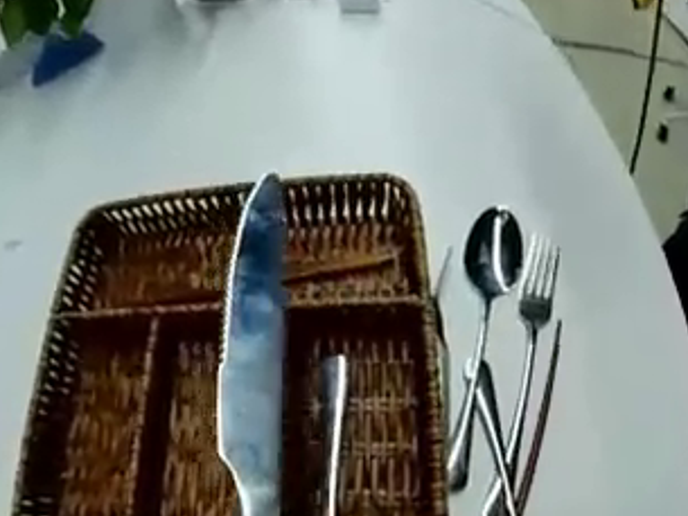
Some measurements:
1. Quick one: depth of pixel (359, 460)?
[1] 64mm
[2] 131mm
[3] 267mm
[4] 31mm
[3]
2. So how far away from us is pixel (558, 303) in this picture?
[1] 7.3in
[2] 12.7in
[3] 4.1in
[2]
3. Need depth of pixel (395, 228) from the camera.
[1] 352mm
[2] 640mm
[1]
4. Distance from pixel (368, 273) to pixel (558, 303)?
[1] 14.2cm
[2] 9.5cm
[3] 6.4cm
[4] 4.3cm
[1]
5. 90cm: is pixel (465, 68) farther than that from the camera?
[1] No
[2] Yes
[1]
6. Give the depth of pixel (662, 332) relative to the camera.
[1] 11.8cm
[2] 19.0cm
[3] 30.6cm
[3]
